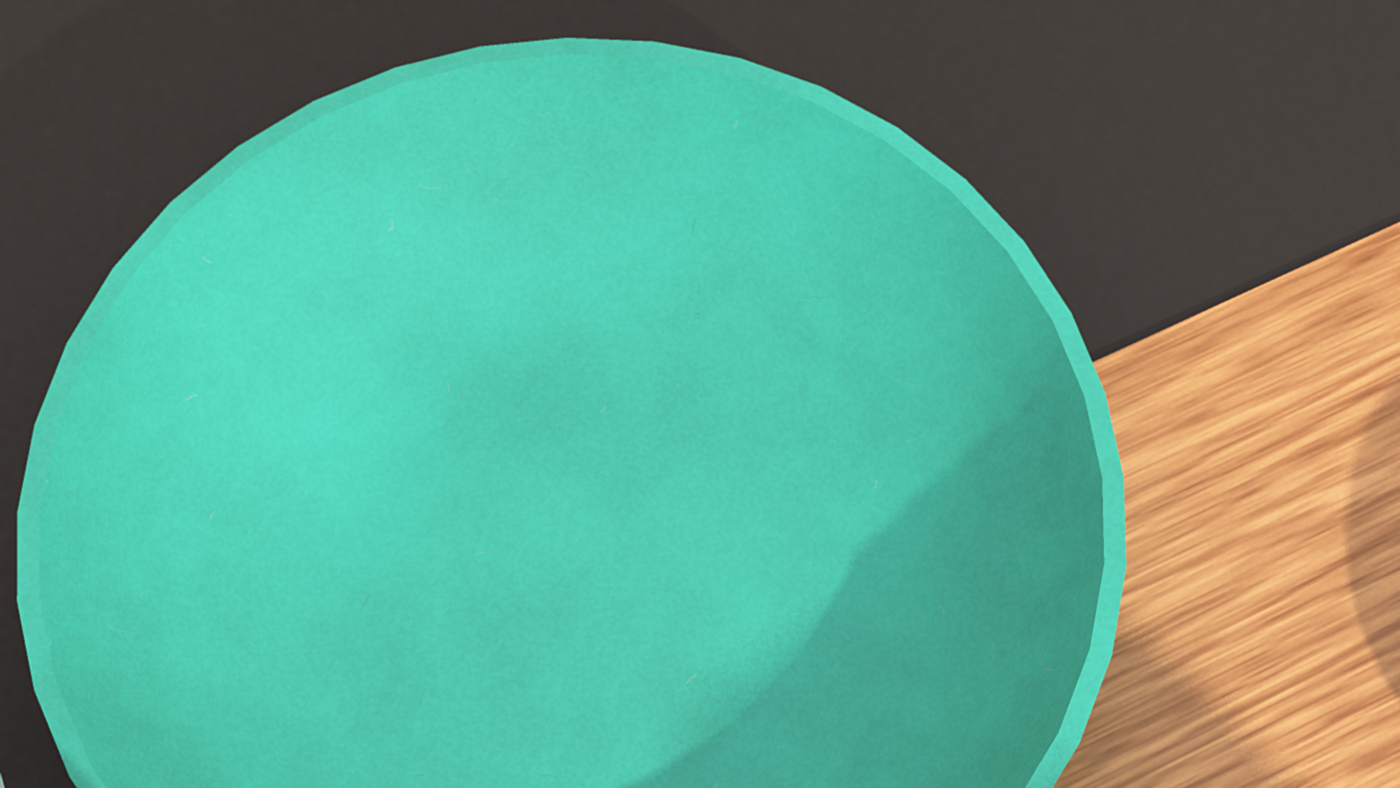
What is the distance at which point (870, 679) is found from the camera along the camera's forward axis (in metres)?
0.349

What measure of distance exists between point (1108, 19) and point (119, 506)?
183mm

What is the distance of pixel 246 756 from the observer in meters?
0.338

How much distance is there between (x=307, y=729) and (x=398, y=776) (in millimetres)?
15

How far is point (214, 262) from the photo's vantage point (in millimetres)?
360

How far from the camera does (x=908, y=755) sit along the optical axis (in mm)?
338

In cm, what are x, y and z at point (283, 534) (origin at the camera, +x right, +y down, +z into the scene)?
(-6.2, 2.1, 36.0)

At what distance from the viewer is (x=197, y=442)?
1.171 feet

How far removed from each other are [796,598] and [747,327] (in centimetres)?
4.4

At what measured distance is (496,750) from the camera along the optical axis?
1.137 ft

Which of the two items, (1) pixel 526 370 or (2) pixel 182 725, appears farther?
(1) pixel 526 370

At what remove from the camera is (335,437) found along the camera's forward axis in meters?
0.368

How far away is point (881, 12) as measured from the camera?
1.350 ft

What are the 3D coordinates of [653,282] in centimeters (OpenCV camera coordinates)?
(-0.7, -1.7, 37.7)

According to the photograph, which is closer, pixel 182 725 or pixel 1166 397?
pixel 182 725

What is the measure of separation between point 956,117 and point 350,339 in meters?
0.108

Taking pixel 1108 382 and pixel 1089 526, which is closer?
pixel 1089 526

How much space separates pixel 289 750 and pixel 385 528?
0.038 m

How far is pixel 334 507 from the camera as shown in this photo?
1.193ft

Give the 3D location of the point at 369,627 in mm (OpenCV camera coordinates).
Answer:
(-48, 34, 355)

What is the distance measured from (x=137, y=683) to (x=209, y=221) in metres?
0.069
